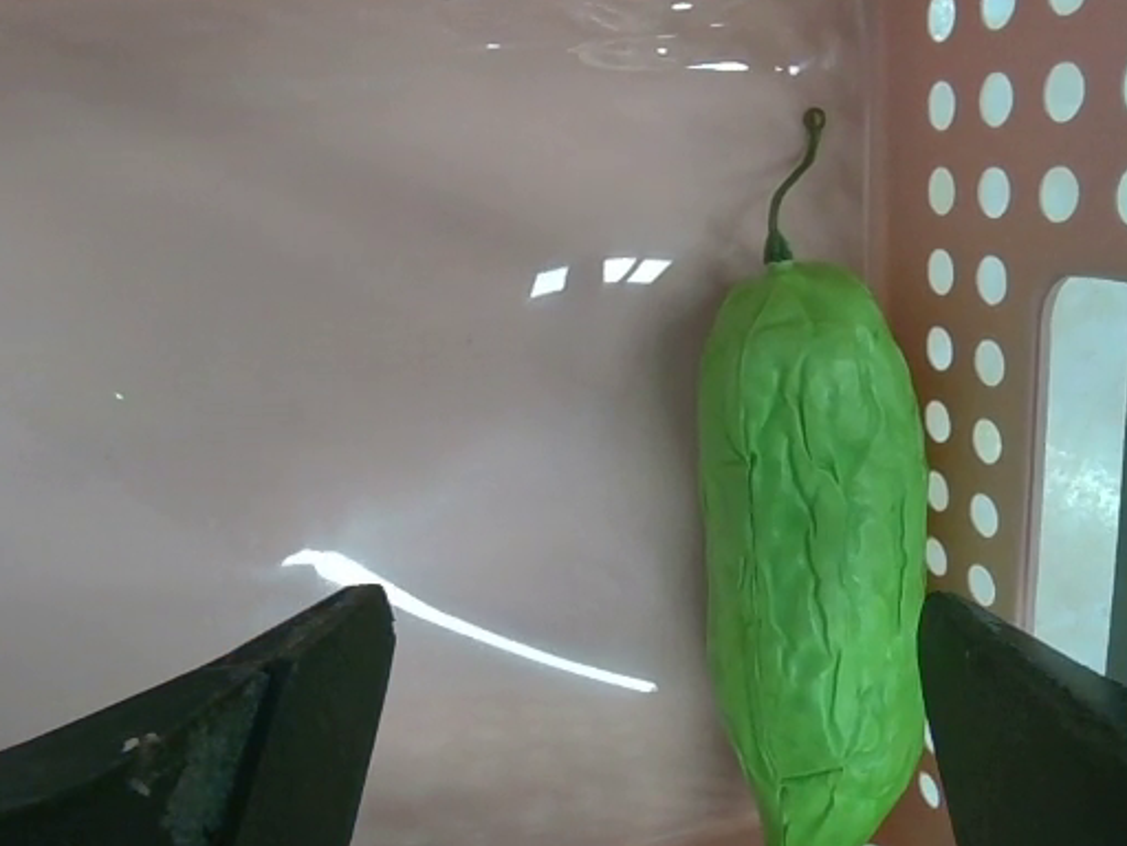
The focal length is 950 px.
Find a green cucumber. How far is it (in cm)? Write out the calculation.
Pixel: (808, 428)
Edges: (703, 510), (925, 504)
Span in pixels = √((925 - 703)² + (510 - 504)²) = 222 px
Actual span ≈ 4.1 cm
Distance from the camera = focal length × actual span / span in pixels = 950 × 4.1 / 222 = 17.5 cm
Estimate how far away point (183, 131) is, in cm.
16.0
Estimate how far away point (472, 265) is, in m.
0.179
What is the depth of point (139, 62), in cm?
15.5
